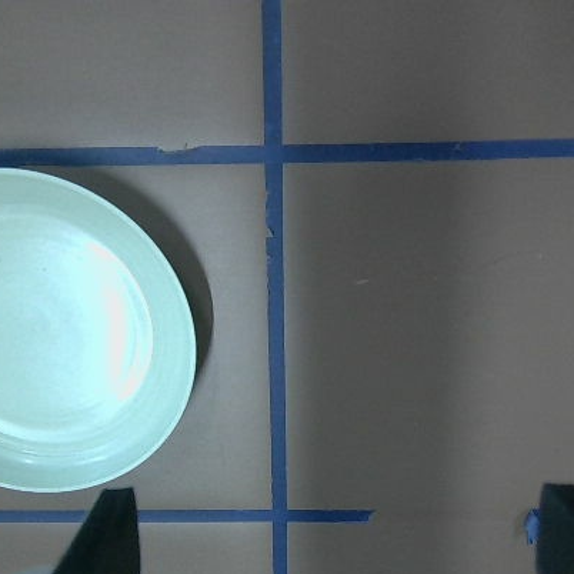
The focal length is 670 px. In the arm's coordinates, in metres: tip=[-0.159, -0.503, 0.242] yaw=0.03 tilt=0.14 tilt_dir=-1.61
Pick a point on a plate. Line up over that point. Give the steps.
Plate: at (24, 329)
Going straight down, the gripper lands at: (319, 267)
Error right in the image ≈ -0.177 m
Error up in the image ≈ -0.033 m
Image right, in the arm's axes = (cos(yaw), sin(yaw)) = (cos(0.03), sin(0.03)) = (1.000, 0.030)
Image up, in the arm's axes = (-sin(yaw), cos(yaw)) = (-0.030, 1.000)
Move = error right × image right + error up × image up = -0.177 × (1.000, 0.030) + (-0.033) × (-0.030, 1.000) = (-0.176, -0.038) m
Goal = tip + move = (-0.159, -0.503) + (-0.176, -0.038) = (-0.335, -0.541) m
Length of the move = √((-0.176)² + (-0.038)²) = 0.180 m
Lined up to begin with (within 0.02 m)? 0.180 ≥ 0.02, so no
